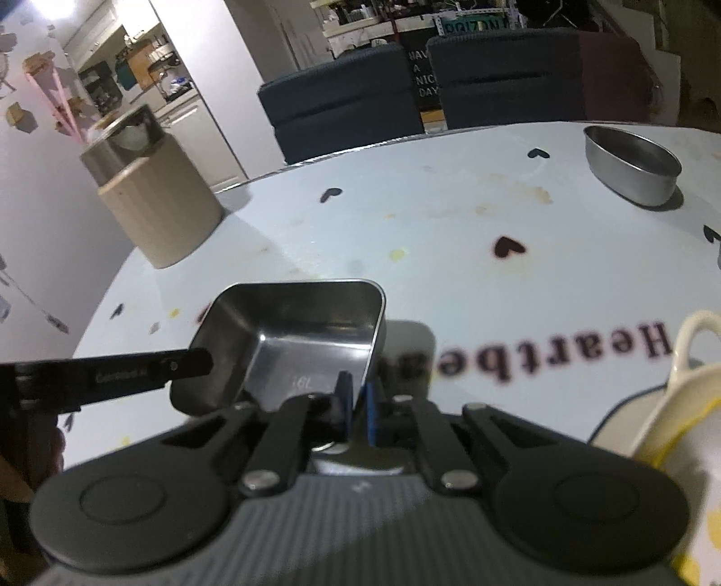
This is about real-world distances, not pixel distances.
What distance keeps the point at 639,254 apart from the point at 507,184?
0.157 meters

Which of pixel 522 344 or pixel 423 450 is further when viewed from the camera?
pixel 522 344

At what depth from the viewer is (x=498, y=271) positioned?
24.7 cm

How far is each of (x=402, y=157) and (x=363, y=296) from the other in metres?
0.292

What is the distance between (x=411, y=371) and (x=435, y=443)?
0.496ft

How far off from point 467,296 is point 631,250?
159 millimetres

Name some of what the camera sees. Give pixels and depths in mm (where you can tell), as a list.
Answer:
- round steel bowl (631, 167): 212 mm
- cream mug (676, 392)

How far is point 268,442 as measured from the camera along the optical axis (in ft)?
0.235

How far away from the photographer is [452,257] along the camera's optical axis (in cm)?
27.1

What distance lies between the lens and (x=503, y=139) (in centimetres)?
37.0

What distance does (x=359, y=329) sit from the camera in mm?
213

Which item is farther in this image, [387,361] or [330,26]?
[330,26]

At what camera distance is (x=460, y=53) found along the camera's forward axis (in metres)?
0.568

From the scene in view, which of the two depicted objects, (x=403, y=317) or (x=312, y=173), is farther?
(x=312, y=173)

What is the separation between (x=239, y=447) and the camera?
73 mm

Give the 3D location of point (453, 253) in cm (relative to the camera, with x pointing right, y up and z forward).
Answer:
(7.9, 4.7, 27.4)

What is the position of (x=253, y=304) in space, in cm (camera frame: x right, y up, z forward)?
(-7.5, 0.3, 22.8)

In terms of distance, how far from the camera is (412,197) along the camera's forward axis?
343 millimetres
